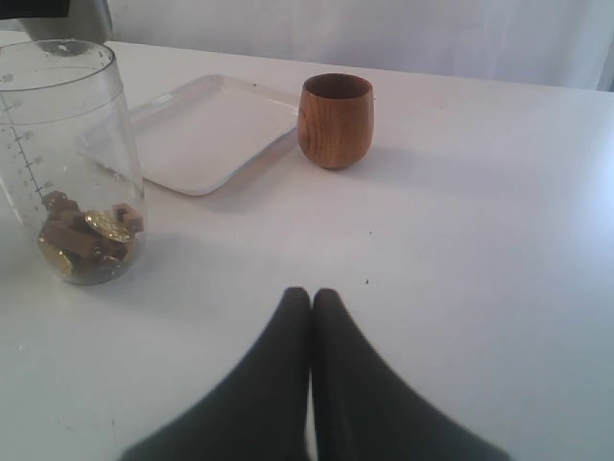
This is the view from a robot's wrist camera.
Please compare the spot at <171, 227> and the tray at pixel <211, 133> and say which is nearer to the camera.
spot at <171, 227>
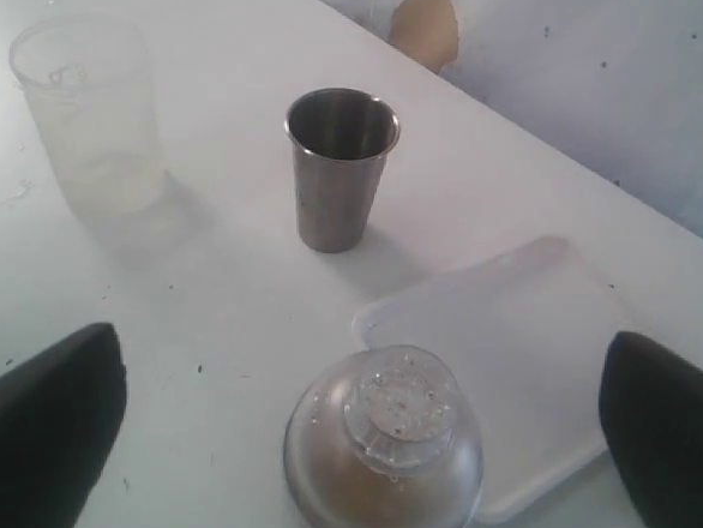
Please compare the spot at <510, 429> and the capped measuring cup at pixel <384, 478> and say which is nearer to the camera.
capped measuring cup at pixel <384, 478>
